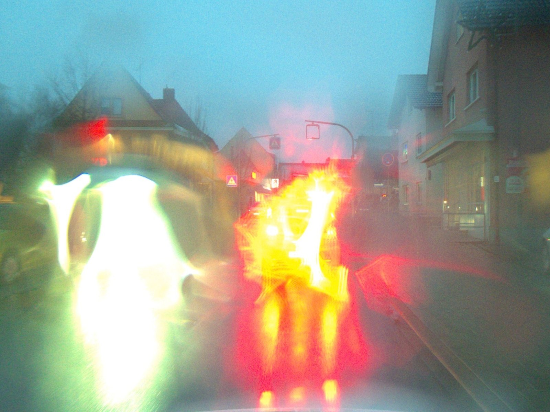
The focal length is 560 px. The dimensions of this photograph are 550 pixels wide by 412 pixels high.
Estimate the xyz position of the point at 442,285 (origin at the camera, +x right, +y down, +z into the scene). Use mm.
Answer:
(3032, 1367, 10041)

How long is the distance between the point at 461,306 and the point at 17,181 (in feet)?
80.0

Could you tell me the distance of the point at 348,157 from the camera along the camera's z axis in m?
32.5

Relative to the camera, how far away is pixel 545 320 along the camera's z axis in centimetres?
687

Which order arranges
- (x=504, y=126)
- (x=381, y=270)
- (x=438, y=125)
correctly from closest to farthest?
(x=381, y=270)
(x=504, y=126)
(x=438, y=125)

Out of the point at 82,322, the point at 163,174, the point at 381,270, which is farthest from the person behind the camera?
the point at 163,174

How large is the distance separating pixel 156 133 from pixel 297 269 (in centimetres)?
3680

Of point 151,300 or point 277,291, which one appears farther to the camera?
point 277,291

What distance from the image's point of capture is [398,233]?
2715 centimetres

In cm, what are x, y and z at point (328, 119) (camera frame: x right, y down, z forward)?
(315, -481, 3245)

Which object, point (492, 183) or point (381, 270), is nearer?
point (381, 270)

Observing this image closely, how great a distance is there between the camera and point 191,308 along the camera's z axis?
7.97m

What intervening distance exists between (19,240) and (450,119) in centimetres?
2056

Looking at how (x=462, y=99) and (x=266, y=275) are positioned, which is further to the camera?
(x=462, y=99)

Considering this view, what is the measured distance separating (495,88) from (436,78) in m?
9.13

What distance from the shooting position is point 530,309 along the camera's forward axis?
24.6 feet

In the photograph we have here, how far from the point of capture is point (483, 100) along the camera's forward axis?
19.2 m

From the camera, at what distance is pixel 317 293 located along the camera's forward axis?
1107cm

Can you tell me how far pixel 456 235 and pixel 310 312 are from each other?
1197 cm

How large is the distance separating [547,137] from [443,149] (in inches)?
168

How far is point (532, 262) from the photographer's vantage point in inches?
487

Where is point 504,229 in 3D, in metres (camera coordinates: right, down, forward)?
(7.62, 0.74, 18.32)

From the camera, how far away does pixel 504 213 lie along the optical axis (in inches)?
722
